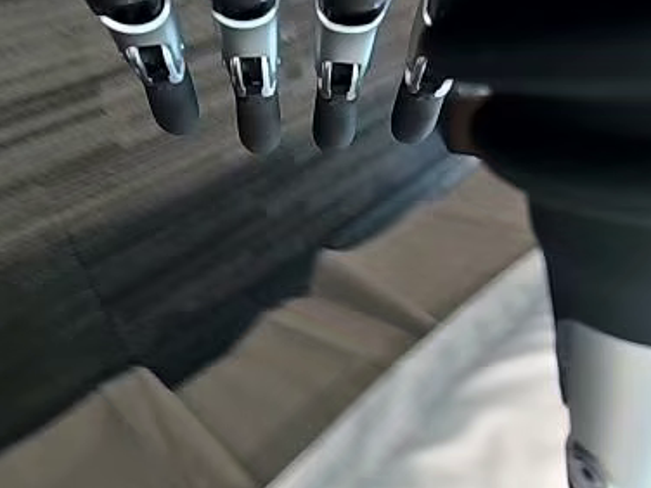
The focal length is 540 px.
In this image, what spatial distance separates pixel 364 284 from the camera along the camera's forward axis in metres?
0.553

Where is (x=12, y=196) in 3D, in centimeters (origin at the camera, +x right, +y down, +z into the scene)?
(-35.2, -5.3, 62.0)

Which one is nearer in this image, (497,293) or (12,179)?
(497,293)

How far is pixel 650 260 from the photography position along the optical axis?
82 millimetres

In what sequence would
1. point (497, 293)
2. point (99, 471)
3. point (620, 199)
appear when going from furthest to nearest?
point (497, 293), point (99, 471), point (620, 199)

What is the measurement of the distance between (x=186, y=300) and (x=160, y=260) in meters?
0.077

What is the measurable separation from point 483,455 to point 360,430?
8.6 cm

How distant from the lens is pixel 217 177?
0.799m

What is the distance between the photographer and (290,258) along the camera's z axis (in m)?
0.932

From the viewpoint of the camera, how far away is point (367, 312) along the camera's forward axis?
537 millimetres

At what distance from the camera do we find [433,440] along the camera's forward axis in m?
0.367

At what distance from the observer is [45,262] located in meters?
0.659

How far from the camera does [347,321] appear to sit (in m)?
0.531

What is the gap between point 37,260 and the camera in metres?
0.653

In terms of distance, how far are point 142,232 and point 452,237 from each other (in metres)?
0.410

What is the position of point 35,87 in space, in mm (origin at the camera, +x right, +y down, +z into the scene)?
(-321, -173, 611)

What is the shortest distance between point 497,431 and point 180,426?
23.7cm

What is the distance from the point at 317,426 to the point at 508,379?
5.98 inches

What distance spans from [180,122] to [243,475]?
11.55 inches

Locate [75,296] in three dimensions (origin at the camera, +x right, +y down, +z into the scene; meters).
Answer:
(-0.317, 0.068, 0.692)

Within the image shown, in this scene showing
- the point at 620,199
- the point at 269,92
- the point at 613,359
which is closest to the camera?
the point at 620,199

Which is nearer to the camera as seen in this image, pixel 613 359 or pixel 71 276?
pixel 613 359

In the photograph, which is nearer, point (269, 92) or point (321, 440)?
point (269, 92)
